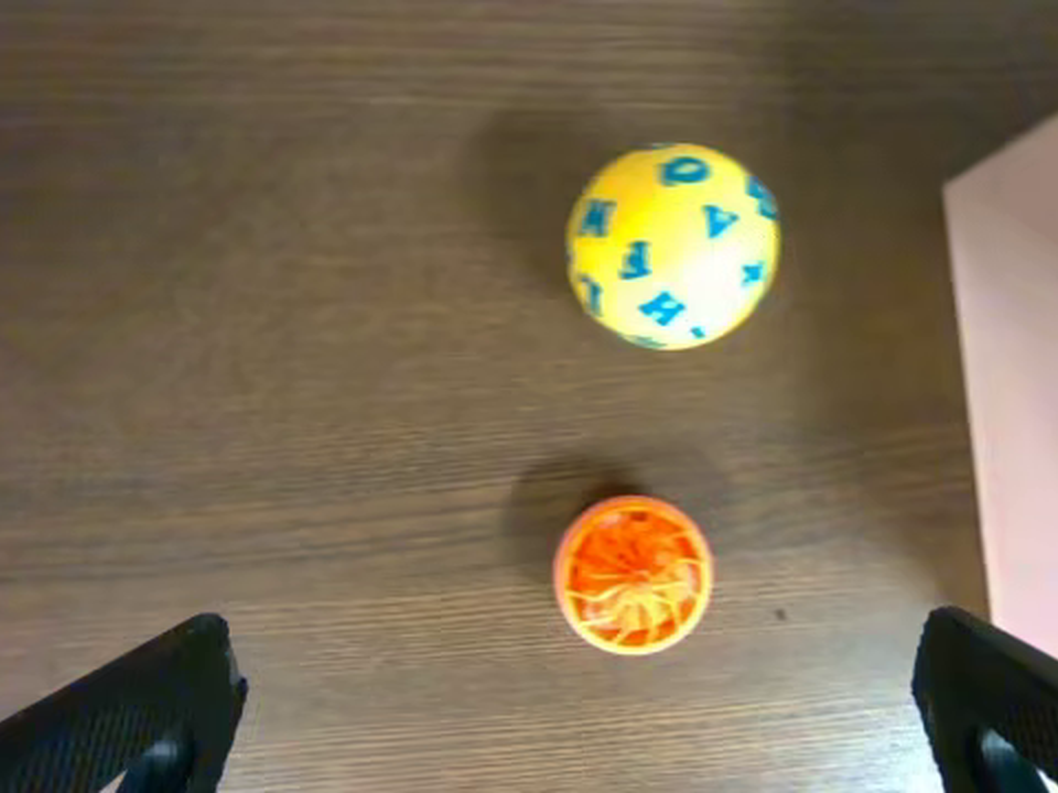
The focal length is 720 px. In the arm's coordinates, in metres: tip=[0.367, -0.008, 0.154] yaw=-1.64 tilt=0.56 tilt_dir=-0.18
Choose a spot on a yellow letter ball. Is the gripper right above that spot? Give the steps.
Yellow letter ball: pixel (673, 227)
Where the gripper would land: (548, 538)
Gap right in the image ≈ 0.033 m
Gap up in the image ≈ 0.093 m
Image right, in the arm's axes = (cos(yaw), sin(yaw)) = (cos(-1.64), sin(-1.64)) = (-0.069, -0.998)
Image up, in the arm's axes = (-sin(yaw), cos(yaw)) = (0.998, -0.069)
Move = gap right · image right + gap up · image up = 0.033 · (-0.069, -0.998) + 0.093 · (0.998, -0.069) = (0.091, -0.039) m
New position = tip + move = (0.367, -0.008) + (0.091, -0.039) = (0.458, -0.047) m
Distance to move = √(0.091² + (-0.039)²) = 0.099 m
Lined up (within 0.02 m)? 0.099 ≥ 0.02, so no
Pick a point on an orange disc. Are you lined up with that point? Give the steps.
Orange disc: pixel (633, 569)
Where the gripper would land: (548, 538)
Gap right in the image ≈ 0.027 m
Gap up in the image ≈ -0.007 m
Image right, in the arm's axes = (cos(yaw), sin(yaw)) = (cos(-1.64), sin(-1.64)) = (-0.069, -0.998)
Image up, in the arm's axes = (-sin(yaw), cos(yaw)) = (0.998, -0.069)
Move = gap right · image right + gap up · image up = 0.027 · (-0.069, -0.998) + (-0.007) · (0.998, -0.069) = (-0.009, -0.026) m
New position = tip + move = (0.367, -0.008) + (-0.009, -0.026) = (0.358, -0.034) m
Distance to move = √((-0.009)² + (-0.026)²) = 0.028 m
Lined up (within 0.02 m)? 0.028 ≥ 0.02, so no
